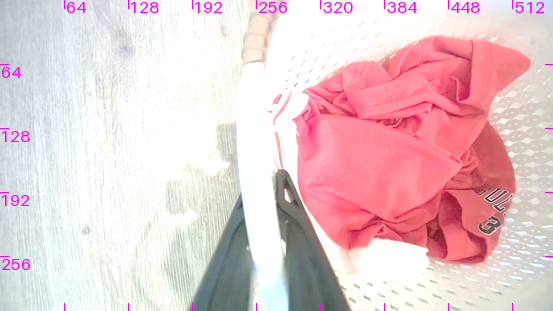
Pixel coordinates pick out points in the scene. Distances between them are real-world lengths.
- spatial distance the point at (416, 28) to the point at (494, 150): 154 mm
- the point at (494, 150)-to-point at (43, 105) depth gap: 64 mm
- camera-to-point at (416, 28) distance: 163 mm
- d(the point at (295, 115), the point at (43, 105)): 343 mm
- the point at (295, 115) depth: 180 mm
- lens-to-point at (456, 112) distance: 178 mm
